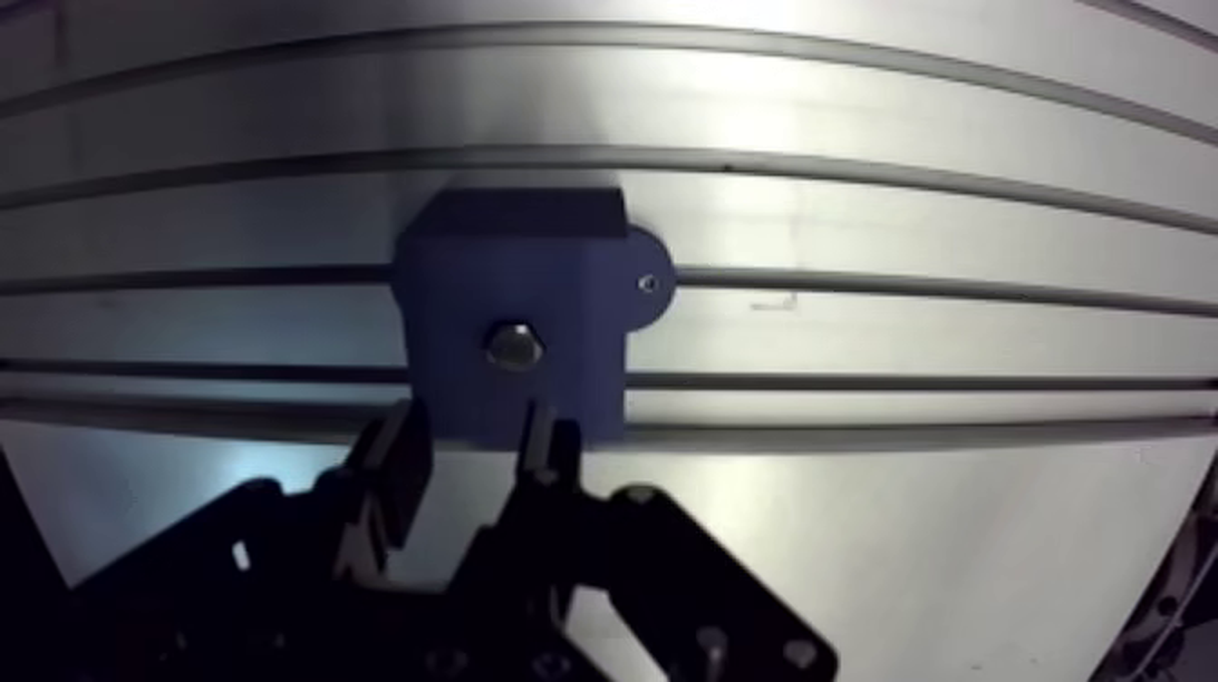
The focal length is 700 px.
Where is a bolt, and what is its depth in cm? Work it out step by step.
Pixel: (513, 343)
Opposite edges: (486, 347), (542, 347)
Apparent span = 542 - 486 = 56 px
True span ≈ 1.9 cm
Depth = focal length × true span / apparent span = 700 × 1.9 / 56 = 23.8 cm
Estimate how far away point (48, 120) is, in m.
0.247
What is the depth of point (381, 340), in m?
0.305
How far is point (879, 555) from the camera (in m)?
0.350
